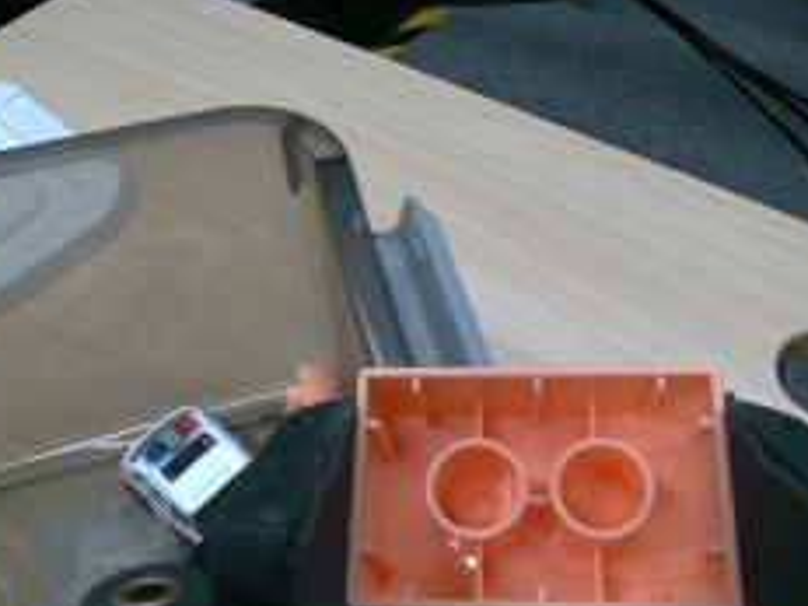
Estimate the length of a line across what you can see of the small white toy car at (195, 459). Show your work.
Physical size ~ 3.8 cm
Endpoints: (152, 507), (226, 427)
Size in pixels = sqrt((226 - 152)**2 + (507 - 427)**2) = 109 px
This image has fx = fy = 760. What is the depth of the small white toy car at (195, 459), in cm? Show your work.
Depth = focal length * physical size / size in pixels = 760 * 3.8 / 109 = 26.5 cm
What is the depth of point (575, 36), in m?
1.555
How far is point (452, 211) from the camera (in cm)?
39.2
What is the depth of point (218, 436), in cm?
27.2
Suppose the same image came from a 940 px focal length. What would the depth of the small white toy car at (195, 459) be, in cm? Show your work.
Depth = focal length * physical size / size in pixels = 940 * 3.8 / 109 = 32.8 cm
